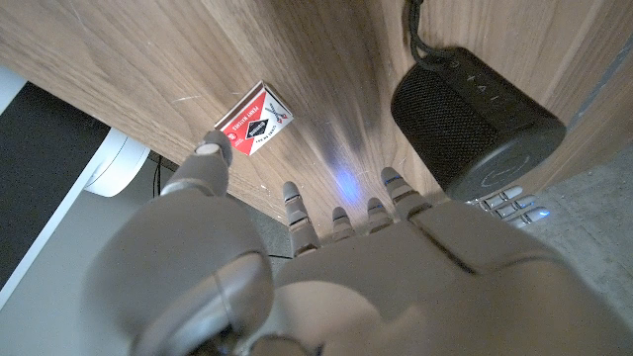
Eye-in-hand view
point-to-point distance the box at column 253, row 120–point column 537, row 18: 255 mm.
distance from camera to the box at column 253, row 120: 170 mm.
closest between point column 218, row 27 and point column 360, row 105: Point column 218, row 27.
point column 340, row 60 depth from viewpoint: 169 mm.
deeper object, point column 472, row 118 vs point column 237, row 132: Point column 237, row 132.
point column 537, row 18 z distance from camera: 190 mm.
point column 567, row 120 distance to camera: 346 mm.
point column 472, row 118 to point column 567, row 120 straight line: 358 mm.
